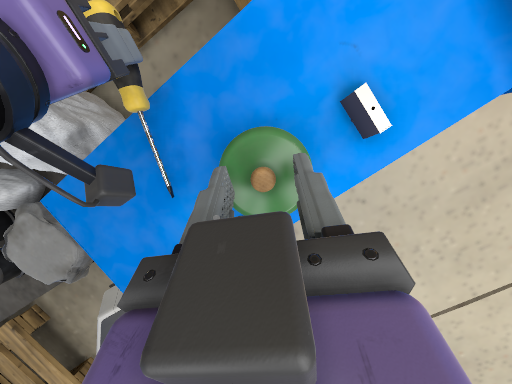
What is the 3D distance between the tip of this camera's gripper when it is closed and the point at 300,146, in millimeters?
46

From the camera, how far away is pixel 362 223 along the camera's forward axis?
2.122 feet

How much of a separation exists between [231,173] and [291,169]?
0.055 meters

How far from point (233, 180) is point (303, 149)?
6.9 cm

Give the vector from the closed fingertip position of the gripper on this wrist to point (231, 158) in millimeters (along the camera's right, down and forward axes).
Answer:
(-27, -17, 21)

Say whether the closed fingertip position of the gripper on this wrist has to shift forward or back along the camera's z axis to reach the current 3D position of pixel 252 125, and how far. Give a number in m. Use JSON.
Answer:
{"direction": "forward", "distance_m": 0.099}

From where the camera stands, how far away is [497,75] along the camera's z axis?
0.220 m

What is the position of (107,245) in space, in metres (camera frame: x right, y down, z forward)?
(-0.242, 0.087, 0.319)

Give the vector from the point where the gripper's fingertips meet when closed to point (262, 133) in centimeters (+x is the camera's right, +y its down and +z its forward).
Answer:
(0.1, -3.8, 1.5)

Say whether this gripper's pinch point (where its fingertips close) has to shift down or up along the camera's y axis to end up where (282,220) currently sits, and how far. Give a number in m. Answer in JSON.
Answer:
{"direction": "down", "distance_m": 0.022}

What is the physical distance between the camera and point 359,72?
0.762 ft

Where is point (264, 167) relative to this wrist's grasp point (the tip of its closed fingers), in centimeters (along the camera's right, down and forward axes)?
(0.2, -0.6, 0.2)

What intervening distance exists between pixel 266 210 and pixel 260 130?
7.3 cm

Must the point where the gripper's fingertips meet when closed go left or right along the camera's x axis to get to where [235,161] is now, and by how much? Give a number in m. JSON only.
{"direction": "left", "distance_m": 0.023}

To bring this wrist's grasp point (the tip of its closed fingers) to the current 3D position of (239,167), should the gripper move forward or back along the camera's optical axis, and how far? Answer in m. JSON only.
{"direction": "forward", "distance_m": 0.020}

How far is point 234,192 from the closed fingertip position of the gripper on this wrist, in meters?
0.029

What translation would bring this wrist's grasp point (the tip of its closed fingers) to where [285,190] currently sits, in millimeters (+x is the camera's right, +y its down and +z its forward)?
(22, 12, 21)

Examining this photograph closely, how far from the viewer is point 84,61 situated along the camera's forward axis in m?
0.112

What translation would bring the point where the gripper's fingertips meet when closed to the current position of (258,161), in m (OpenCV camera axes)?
(-0.002, -0.013, 0.016)

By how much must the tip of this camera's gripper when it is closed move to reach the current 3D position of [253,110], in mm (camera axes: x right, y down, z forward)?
(-8, -91, 95)
